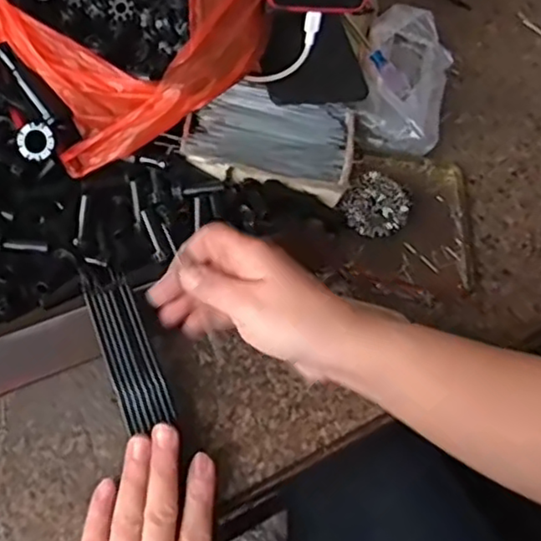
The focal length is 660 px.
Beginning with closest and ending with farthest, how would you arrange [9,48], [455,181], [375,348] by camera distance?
[375,348]
[9,48]
[455,181]

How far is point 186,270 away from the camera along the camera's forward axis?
0.39 metres

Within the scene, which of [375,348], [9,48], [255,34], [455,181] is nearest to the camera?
[375,348]

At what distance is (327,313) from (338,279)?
5.26 inches

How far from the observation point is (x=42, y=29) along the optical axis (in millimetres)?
418

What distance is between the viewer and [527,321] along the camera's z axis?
507 millimetres

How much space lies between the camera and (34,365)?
1.353 ft

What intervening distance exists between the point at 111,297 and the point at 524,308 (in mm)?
306

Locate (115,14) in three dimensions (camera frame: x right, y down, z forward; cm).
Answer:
(-11.3, -18.7, 45.5)

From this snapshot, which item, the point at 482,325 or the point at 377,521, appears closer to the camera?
the point at 482,325

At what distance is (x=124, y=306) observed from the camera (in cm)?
41.0

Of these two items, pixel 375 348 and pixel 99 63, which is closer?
pixel 375 348

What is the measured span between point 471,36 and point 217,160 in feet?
1.09

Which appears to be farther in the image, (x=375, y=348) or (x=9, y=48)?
(x=9, y=48)

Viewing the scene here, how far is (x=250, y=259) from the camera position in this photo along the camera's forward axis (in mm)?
367

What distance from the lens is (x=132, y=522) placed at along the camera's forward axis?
1.243 ft

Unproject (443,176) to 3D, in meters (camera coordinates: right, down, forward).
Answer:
(0.143, -0.080, 0.550)

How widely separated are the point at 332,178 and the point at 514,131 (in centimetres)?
20.8

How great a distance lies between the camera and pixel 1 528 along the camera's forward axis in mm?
379

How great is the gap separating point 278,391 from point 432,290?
144 mm

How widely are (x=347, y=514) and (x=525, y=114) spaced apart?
1.278 ft

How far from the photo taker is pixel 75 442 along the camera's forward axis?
0.41 meters

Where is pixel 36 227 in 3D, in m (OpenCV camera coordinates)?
(-0.158, -0.029, 0.434)
